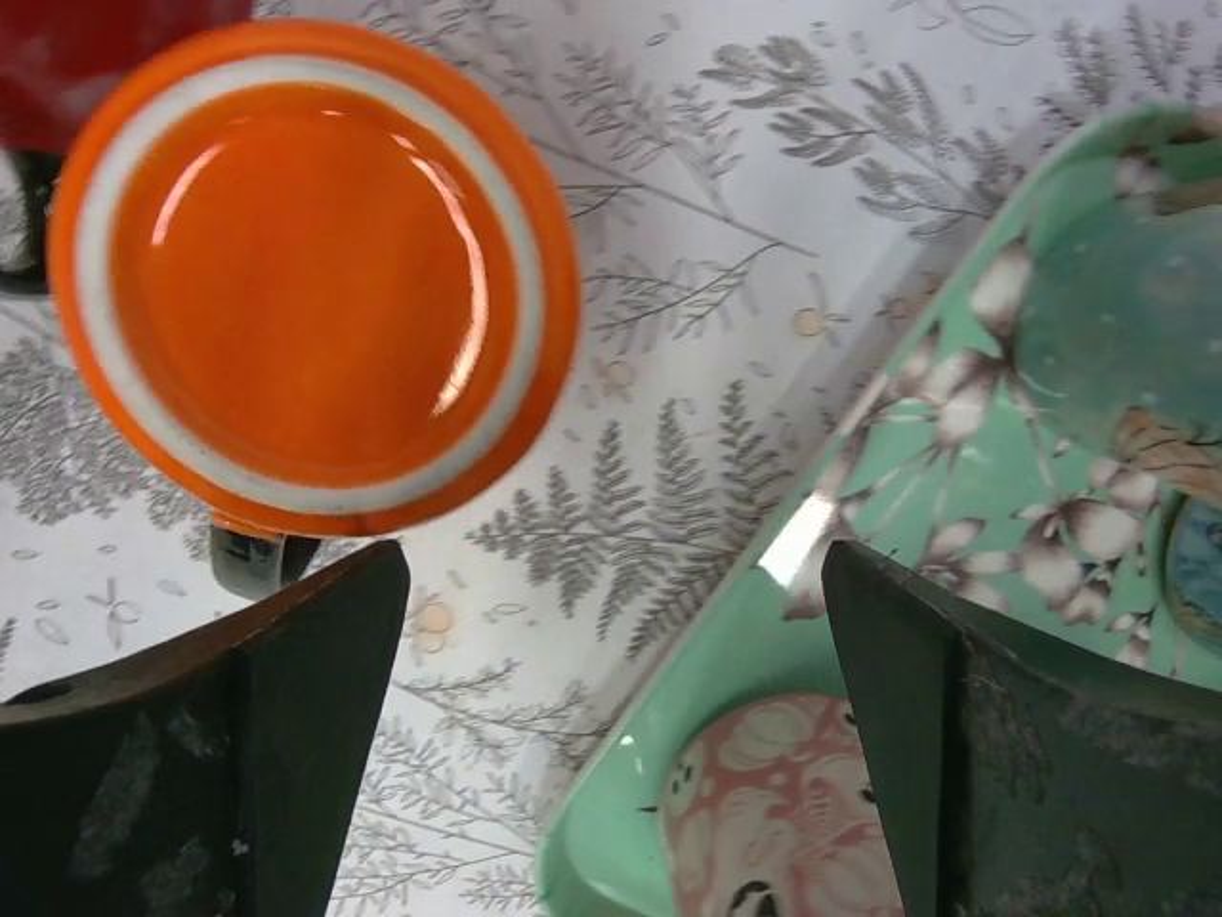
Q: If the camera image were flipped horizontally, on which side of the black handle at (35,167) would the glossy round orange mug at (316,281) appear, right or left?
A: left
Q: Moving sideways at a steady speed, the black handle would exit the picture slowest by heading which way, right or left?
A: right
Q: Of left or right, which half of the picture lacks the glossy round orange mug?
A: right
